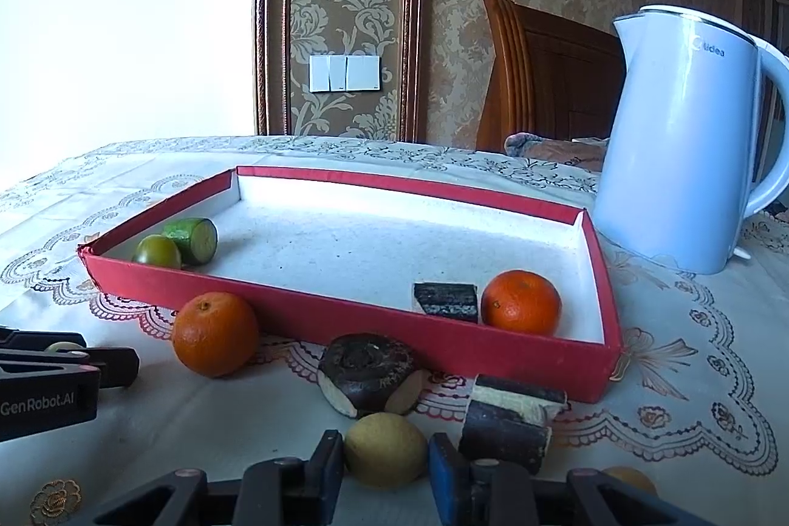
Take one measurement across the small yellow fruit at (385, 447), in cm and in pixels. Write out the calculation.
Actual size ~ 2.4 cm
Endpoints: (385, 413), (385, 488)
Apparent size = 488 - 413 = 75 px
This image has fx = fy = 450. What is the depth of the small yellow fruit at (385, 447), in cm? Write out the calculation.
Distance from the camera = focal length * actual size / apparent size = 450 * 2.4 / 75 = 14.4 cm
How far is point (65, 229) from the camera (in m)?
0.370
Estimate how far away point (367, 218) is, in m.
0.366
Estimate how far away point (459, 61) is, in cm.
108.7
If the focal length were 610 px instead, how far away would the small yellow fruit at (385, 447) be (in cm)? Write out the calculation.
Distance from the camera = focal length * actual size / apparent size = 610 * 2.4 / 75 = 19.5 cm
